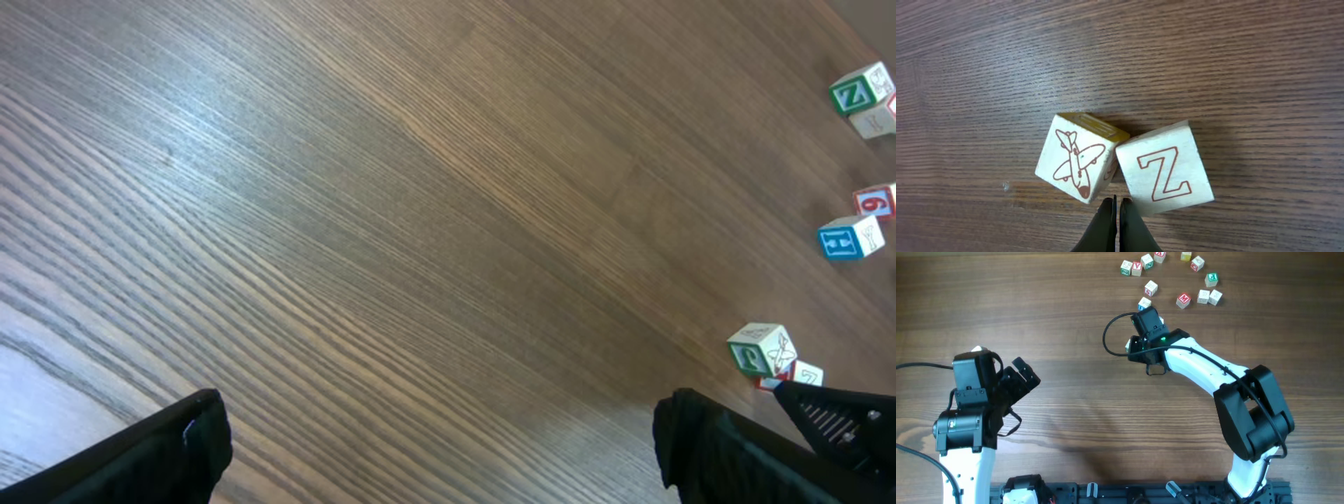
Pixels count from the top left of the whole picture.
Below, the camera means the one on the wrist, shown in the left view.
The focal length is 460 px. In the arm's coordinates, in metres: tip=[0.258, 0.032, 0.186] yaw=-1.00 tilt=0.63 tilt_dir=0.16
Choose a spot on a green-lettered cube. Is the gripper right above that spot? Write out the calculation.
Green-lettered cube: pixel (760, 349)
Where the gripper would land: (357, 340)
Offset right in the image ≈ 0.300 m
Offset up in the image ≈ -0.008 m
Image right, in the arm's axes = (cos(yaw), sin(yaw)) = (cos(-1.00), sin(-1.00)) = (0.540, -0.841)
Image up, in the arm's axes = (-sin(yaw), cos(yaw)) = (0.841, 0.540)
Move = offset right × image right + offset up × image up = 0.300 × (0.540, -0.841) + (-0.008) × (0.841, 0.540) = (0.155, -0.257) m
New position = tip + move = (0.258, 0.032) + (0.155, -0.257) = (0.413, -0.225) m
Distance to move = √(0.155² + (-0.257)²) = 0.300 m
Lined up (within 0.02 m)? 0.300 ≥ 0.02, so no
